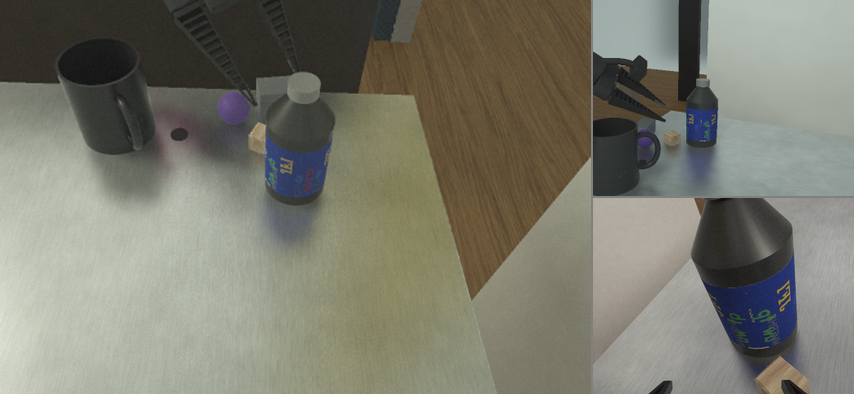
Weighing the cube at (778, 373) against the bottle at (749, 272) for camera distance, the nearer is the bottle.
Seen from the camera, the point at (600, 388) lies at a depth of 196 mm.
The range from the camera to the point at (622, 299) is 598 mm.
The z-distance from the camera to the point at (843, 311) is 179 mm.
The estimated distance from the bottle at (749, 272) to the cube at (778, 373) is 74 mm.
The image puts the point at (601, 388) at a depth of 196 mm.
